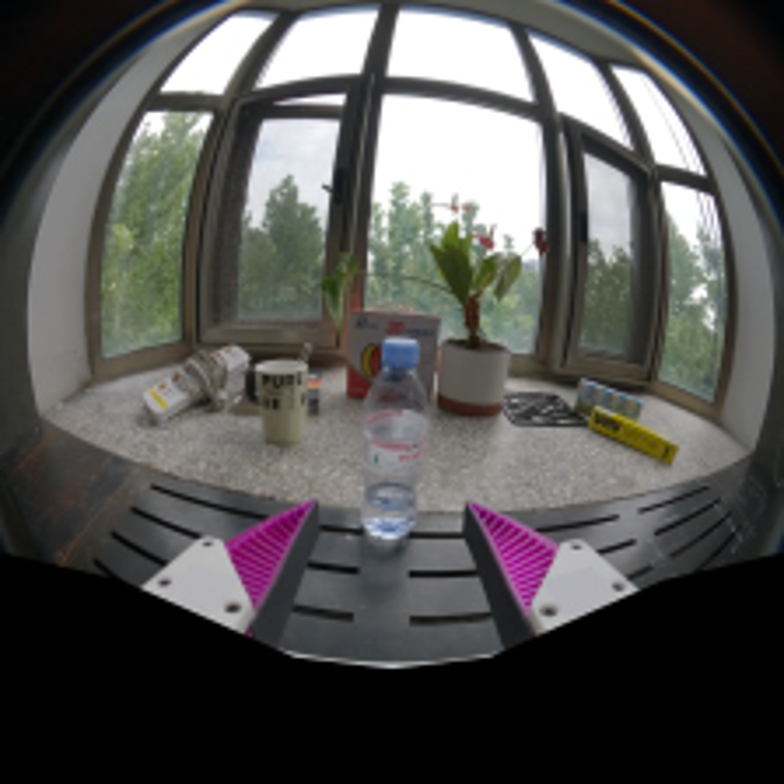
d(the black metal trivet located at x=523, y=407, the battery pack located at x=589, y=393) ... 20.5 cm.
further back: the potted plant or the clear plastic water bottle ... The potted plant.
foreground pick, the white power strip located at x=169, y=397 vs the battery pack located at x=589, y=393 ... The white power strip.
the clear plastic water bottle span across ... 5.4 cm.
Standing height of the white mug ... 12.9 cm.
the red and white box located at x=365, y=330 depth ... 69.6 cm.
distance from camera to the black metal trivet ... 74.6 cm.
